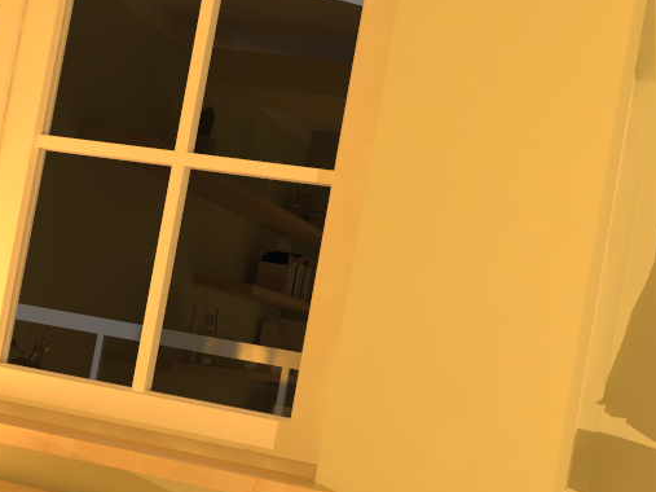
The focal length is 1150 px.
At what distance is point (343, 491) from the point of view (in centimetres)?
225

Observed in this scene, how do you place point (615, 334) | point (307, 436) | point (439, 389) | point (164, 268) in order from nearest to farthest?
point (439, 389)
point (307, 436)
point (164, 268)
point (615, 334)

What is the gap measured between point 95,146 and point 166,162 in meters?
0.18

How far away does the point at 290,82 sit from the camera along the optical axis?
2567 millimetres

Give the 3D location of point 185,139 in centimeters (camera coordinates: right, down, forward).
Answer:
(-32, -24, 260)

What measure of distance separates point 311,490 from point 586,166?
2.68 ft

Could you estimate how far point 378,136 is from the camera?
7.65 ft

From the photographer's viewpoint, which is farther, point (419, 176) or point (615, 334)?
point (615, 334)

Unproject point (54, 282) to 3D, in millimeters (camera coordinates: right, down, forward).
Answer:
(-635, 86, 2660)

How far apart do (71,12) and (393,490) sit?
137cm

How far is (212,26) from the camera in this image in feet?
8.66

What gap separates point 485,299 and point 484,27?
0.54 meters

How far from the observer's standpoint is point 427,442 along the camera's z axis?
87.2 inches

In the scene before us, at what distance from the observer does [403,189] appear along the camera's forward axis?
2301mm

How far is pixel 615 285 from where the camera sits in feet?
11.5

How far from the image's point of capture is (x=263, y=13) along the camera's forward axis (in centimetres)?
261

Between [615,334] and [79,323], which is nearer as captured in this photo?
[79,323]

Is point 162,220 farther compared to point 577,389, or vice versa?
point 162,220

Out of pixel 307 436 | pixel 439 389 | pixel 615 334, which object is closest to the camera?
pixel 439 389

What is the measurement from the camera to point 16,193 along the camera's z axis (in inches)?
106

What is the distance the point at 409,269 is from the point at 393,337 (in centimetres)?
14

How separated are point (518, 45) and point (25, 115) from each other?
1.17 meters

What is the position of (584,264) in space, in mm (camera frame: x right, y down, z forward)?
(485, 36, 2182)
